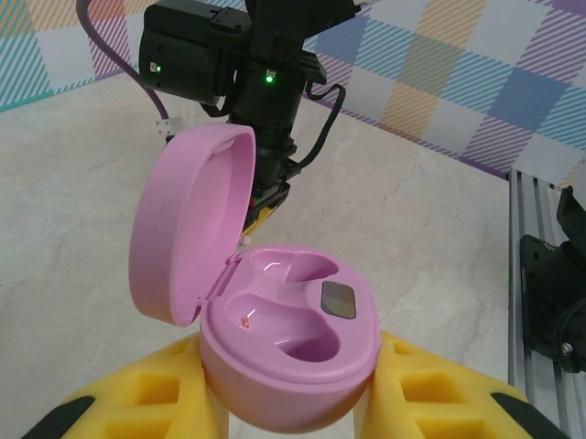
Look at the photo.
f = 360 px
1. What's the camera's distance to the lilac-pink charging case at pixel column 291, row 367, in mm? Return JSON.
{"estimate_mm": 61}
2. Compared to the spot at column 211, row 21, how much farther from the lens is the spot at column 460, row 53, in mm? Return JSON.
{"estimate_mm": 360}
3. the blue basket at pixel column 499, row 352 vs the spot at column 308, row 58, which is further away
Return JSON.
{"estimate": null}
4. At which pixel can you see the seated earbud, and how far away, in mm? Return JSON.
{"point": null, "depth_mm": null}
5. Depth to the spot at column 29, row 204, please. In mm, please. Return JSON.
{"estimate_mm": 386}
